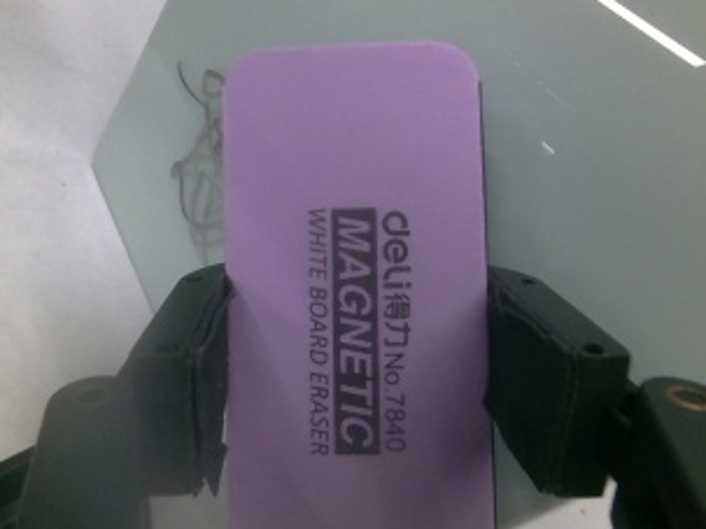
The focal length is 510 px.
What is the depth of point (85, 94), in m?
0.275
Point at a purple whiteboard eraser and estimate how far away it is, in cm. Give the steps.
Position in the image: (359, 425)
Endpoints: (230, 304), (486, 296)
Apparent size = sqrt((486 - 230)^2 + (304 - 296)^2) = 256 px
Real size ≈ 4.2 cm
Distance from the camera = focal length * real size / apparent size = 510 * 4.2 / 256 = 8.4 cm
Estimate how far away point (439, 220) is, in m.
0.083
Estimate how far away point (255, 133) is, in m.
0.087
